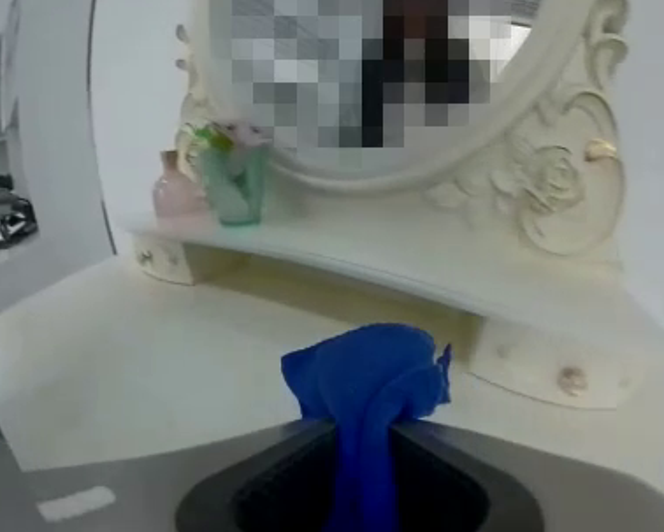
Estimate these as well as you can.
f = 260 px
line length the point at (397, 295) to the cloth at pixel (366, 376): 24.4 centimeters.
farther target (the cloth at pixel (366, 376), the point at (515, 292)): The point at (515, 292).
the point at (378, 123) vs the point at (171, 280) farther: The point at (171, 280).
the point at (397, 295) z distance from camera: 33.7 centimeters.
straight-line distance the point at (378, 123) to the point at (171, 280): 37.5 centimeters.
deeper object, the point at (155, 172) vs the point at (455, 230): The point at (155, 172).
